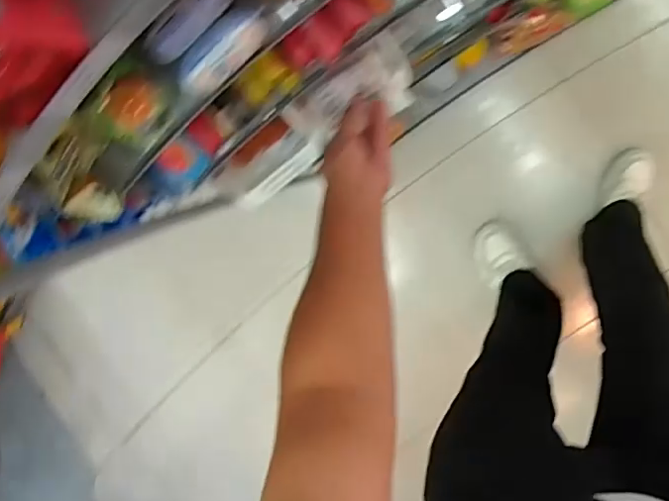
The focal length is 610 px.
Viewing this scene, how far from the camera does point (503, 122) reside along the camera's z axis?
1288mm

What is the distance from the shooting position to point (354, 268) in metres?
0.48

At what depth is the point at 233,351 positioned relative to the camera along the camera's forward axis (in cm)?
154.5

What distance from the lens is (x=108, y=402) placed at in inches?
58.73

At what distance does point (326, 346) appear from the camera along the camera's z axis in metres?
0.42

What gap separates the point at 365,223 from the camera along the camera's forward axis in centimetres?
52.1

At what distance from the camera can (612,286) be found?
921 millimetres

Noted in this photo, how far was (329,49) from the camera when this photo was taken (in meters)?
0.55
